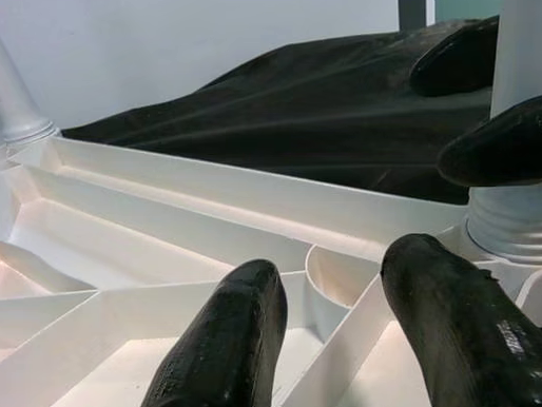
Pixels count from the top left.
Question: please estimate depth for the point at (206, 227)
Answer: 234 millimeters

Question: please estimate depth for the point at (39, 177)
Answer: 347 millimeters

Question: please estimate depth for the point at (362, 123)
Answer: 352 millimeters

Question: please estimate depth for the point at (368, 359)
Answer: 151 millimeters

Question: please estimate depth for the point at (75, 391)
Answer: 175 millimeters

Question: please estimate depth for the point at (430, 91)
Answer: 187 millimeters

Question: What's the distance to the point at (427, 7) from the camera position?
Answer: 764 millimeters

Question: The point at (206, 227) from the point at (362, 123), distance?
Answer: 180 millimeters

